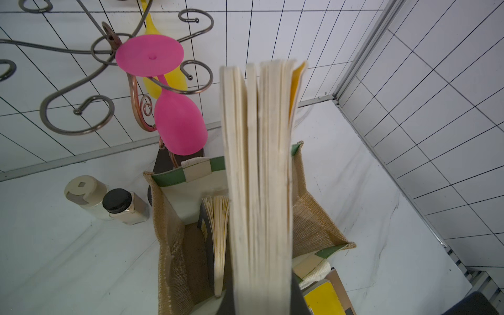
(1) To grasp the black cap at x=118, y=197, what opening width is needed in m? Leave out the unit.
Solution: 0.045
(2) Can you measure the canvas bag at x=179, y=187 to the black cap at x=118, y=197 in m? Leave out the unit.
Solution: 0.166
